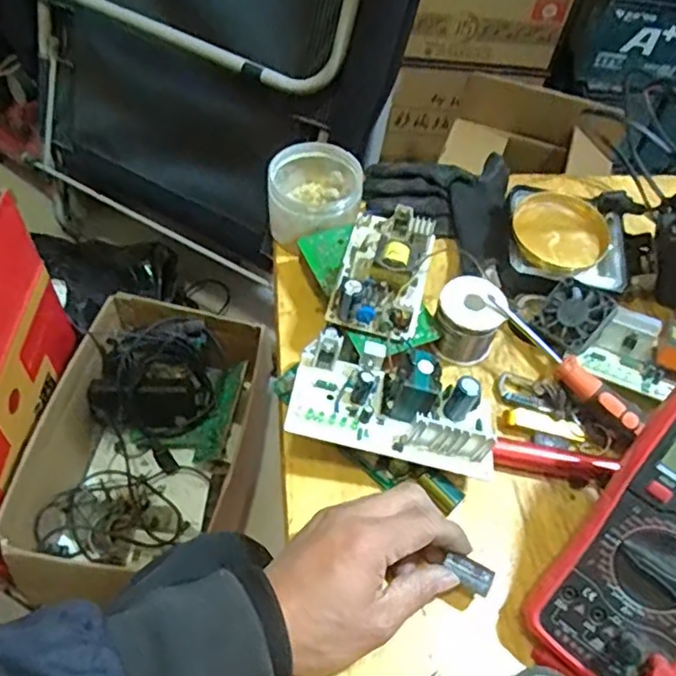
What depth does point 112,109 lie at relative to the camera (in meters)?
1.008

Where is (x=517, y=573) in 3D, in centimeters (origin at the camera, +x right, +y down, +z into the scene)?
(12.1, 15.9, 42.9)

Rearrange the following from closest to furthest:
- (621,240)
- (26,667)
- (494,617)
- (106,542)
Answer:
(26,667)
(494,617)
(621,240)
(106,542)

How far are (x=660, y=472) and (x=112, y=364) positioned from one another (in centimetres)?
80.2

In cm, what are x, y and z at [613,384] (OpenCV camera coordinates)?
(20.9, 3.5, 48.4)

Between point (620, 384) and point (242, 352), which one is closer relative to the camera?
point (620, 384)

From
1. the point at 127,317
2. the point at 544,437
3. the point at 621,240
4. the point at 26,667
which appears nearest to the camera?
the point at 26,667

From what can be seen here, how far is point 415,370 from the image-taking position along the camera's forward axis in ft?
1.418

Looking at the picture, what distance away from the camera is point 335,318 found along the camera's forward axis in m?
0.496

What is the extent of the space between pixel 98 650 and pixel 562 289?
416mm

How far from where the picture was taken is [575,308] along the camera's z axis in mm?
514

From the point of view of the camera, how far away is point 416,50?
1.183 meters

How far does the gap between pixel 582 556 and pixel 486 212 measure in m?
0.335

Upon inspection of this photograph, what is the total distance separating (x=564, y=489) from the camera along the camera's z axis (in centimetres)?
46.8

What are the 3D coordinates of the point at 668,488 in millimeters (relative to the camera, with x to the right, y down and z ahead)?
(190, 86, 366)

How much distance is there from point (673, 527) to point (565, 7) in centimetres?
103.8

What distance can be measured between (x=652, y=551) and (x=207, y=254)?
98.3 centimetres

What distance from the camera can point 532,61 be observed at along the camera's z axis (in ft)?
3.892

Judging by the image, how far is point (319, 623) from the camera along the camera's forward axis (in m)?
0.347

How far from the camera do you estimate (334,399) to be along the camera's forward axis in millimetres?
452

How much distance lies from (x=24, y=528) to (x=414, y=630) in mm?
613

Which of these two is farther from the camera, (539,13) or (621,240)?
(539,13)

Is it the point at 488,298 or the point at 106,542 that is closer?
the point at 488,298
